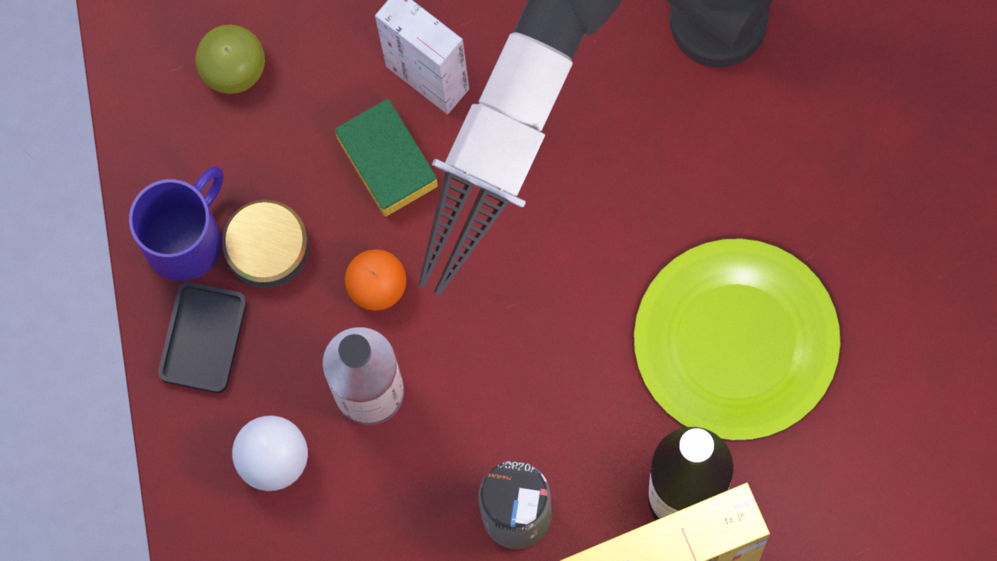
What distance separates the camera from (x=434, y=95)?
10.177 ft

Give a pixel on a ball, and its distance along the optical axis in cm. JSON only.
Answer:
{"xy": [270, 453], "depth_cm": 298.6}

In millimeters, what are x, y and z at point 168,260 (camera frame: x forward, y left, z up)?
(3017, 324, 19)

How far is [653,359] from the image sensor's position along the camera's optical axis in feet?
10.030

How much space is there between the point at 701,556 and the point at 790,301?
430mm

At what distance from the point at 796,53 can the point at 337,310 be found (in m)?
0.537

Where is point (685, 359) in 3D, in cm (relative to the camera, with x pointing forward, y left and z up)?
(306.5, -18.6, -7.8)

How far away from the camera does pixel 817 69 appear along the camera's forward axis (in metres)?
3.134

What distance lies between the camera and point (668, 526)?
272.9 cm

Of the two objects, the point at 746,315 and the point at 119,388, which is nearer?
the point at 746,315

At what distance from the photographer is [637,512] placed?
3.036m

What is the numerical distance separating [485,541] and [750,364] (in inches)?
12.51

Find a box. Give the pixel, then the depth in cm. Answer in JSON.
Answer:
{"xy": [423, 53], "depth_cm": 297.2}

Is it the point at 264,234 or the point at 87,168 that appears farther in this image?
the point at 87,168

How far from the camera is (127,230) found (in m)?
3.116

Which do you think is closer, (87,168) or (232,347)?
(232,347)

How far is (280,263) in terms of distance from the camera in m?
3.067

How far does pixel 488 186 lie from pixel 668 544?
0.355 m

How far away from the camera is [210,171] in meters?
3.038
